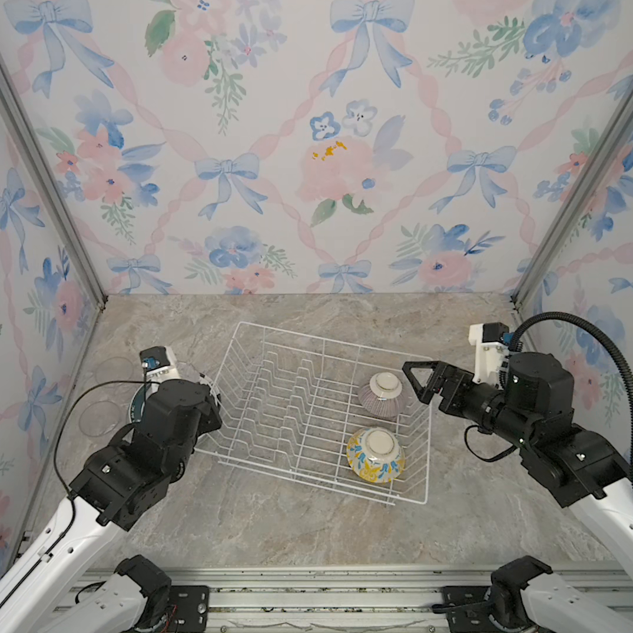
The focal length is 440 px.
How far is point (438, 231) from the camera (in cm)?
109.7
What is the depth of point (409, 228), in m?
1.097
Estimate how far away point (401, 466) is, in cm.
88.0
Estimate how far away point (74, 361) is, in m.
1.153
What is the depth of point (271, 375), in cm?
103.7
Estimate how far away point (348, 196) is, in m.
1.030
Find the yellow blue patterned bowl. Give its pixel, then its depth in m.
(375, 454), 0.855 m
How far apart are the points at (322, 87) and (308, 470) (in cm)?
76.2
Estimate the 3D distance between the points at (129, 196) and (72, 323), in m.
0.366
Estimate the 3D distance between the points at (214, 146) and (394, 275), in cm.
57.9
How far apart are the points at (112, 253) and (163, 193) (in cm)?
24.0
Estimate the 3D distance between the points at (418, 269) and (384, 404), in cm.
43.7
